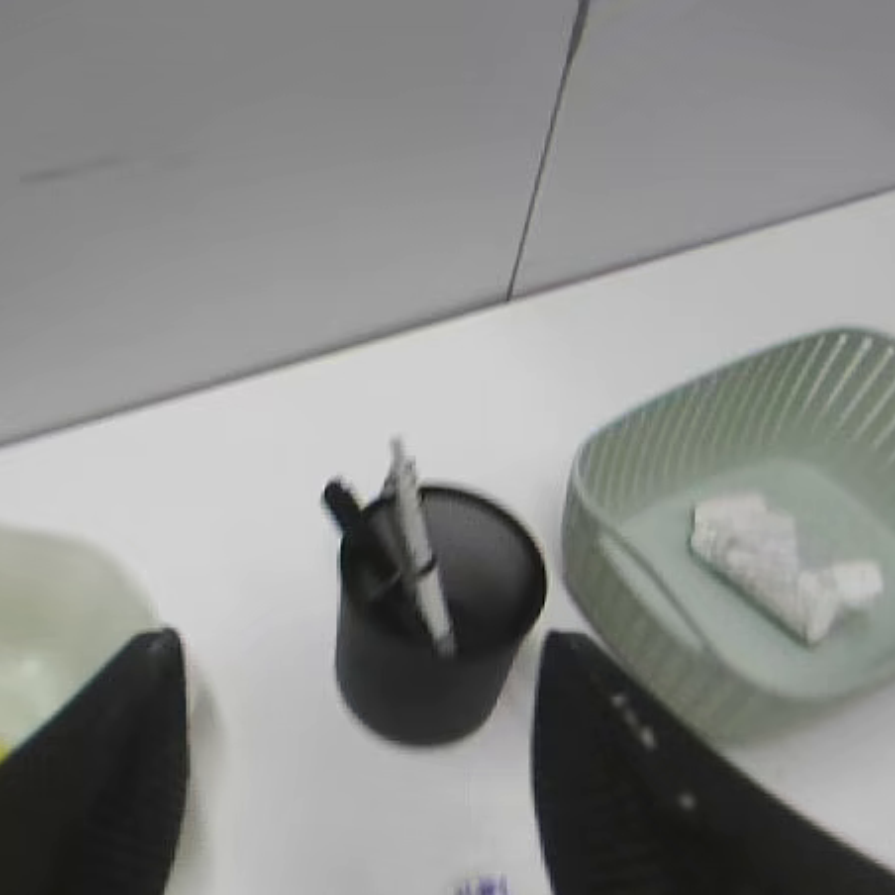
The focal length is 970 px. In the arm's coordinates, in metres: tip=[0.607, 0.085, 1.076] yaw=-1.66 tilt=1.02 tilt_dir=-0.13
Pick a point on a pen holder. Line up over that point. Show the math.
Pen holder: pixel (420, 688)
Spot straight below the gripper: below the picture
Offset right in the picture ≈ 0.042 m
Offset up in the picture ≈ 0.102 m
Picture right, in the arm's axes = (cos(yaw), sin(yaw)) = (cos(-1.66), sin(-1.66)) = (-0.089, -0.996)
Picture up, in the arm's axes = (-sin(yaw), cos(yaw)) = (0.996, -0.089)
Move = offset right × picture right + offset up × picture up = 0.042 × (-0.089, -0.996) + 0.102 × (0.996, -0.089) = (0.098, -0.051) m
Goal = tip + move = (0.607, 0.085) + (0.098, -0.051) = (0.705, 0.034) m
Length of the move = √(0.098² + (-0.051)²) = 0.110 m
Lined up before moving (within 0.02 m)? 0.110 ≥ 0.02, so no
